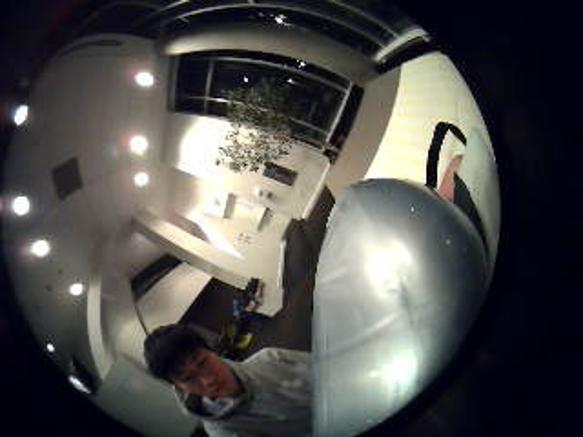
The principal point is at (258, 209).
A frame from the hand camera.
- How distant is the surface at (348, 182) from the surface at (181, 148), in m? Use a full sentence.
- The surface at (348, 182) lies at a distance from the surface at (181, 148) of about 3.78 metres.
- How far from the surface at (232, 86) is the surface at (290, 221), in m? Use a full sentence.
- From the surface at (290, 221) to the surface at (232, 86) it is 3.58 metres.
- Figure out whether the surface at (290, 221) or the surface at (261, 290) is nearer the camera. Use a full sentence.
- For the surface at (261, 290) versus the surface at (290, 221), closer to the camera is the surface at (261, 290).
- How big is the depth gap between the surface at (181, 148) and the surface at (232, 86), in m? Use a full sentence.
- Taking the surface at (232, 86) as the reference, the surface at (181, 148) is farther away by 0.66 metres.
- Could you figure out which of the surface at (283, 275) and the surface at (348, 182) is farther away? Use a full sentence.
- Between the surface at (283, 275) and the surface at (348, 182), the one lying at greater depth is the surface at (283, 275).
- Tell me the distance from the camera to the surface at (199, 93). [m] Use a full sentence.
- From the lens, the surface at (199, 93) is about 2.71 metres away.
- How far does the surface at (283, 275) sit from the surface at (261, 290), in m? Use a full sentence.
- Taking depth into account, the surface at (261, 290) and the surface at (283, 275) are 0.55 metres apart.
